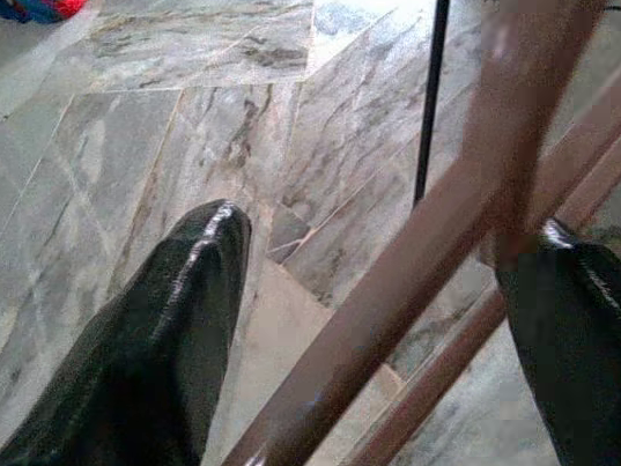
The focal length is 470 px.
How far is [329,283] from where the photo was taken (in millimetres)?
819

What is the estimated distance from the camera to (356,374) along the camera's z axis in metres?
0.082

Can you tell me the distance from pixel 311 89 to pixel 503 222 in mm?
991

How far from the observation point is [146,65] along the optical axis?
116.5 centimetres

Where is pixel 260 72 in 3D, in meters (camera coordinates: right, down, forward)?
(-0.114, -0.370, 1.077)

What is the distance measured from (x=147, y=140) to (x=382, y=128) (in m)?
0.518

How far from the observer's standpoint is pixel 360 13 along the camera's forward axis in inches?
43.23

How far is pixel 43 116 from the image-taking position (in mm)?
1157

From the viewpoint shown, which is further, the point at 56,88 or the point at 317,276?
the point at 56,88

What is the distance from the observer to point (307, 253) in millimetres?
852

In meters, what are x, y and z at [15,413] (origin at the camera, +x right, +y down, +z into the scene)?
(-0.502, 0.307, 0.844)

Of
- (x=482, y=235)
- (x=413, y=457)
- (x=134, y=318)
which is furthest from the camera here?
(x=413, y=457)

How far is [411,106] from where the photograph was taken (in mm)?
948

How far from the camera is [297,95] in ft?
3.356

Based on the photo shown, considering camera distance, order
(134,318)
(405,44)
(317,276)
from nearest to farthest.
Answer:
1. (134,318)
2. (317,276)
3. (405,44)

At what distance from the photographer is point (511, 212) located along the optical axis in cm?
8.3

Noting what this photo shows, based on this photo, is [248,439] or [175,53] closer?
[248,439]

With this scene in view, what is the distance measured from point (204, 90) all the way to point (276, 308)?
1.842 feet

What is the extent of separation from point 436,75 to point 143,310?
2.057ft

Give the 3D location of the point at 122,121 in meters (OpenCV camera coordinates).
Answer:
(-0.433, -0.256, 1.095)

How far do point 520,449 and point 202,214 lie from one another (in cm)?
71.2

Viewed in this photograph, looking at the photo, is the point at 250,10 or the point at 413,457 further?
the point at 250,10

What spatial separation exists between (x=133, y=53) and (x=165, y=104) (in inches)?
8.72
